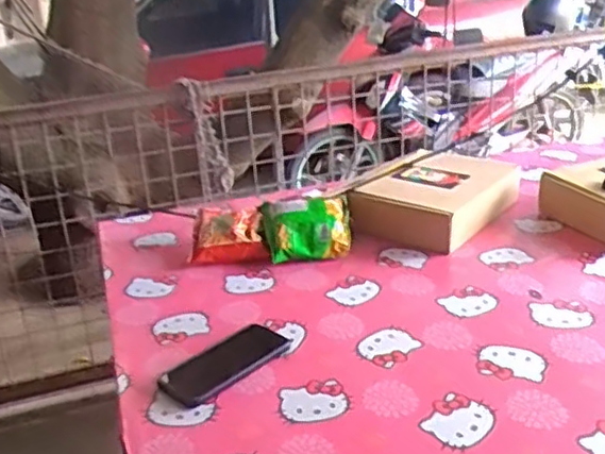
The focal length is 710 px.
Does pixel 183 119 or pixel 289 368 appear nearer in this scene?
pixel 289 368

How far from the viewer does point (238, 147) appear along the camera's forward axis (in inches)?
57.67

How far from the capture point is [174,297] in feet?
3.544

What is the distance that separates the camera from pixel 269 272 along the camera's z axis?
1130mm

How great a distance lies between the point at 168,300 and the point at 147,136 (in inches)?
19.22

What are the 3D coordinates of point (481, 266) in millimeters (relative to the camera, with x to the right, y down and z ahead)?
(279, 61, 1107)

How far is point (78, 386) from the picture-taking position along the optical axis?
1.538m

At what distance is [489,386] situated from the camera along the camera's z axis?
0.830 meters

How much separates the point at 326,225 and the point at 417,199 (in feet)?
0.515

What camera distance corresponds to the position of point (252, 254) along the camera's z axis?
114.4cm

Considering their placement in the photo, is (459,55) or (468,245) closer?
(468,245)

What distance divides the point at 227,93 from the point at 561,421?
0.879m

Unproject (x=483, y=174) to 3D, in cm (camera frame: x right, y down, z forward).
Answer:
(31.9, -9.2, 125.2)

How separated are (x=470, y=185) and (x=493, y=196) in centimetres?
4.3

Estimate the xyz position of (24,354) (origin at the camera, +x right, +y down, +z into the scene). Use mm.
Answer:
(-708, 326, 1822)

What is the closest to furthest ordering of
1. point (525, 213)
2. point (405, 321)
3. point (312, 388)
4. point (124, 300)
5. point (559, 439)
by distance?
point (559, 439) → point (312, 388) → point (405, 321) → point (124, 300) → point (525, 213)

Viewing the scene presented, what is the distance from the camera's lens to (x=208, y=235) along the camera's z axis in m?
1.175

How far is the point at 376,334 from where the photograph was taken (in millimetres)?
946

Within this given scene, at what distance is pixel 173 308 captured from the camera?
3.372 feet

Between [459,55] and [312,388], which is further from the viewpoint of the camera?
[459,55]

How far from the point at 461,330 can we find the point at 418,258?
225 millimetres

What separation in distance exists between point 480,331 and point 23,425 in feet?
3.406

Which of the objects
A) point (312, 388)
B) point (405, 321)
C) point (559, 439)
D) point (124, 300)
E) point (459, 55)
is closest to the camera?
point (559, 439)
